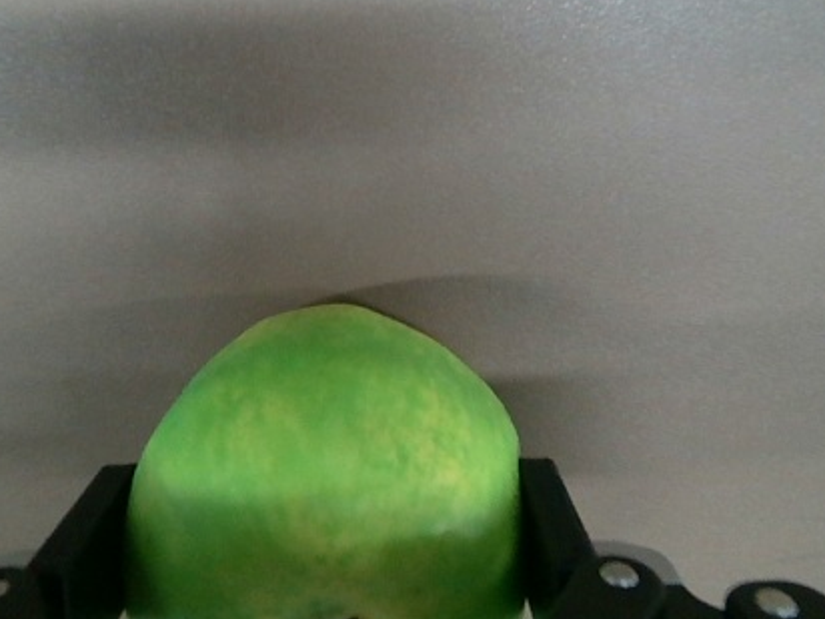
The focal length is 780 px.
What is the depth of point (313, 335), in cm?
14.7
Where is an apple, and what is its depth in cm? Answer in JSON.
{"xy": [323, 513], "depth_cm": 12.1}
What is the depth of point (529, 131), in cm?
16.2
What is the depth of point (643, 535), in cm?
18.7
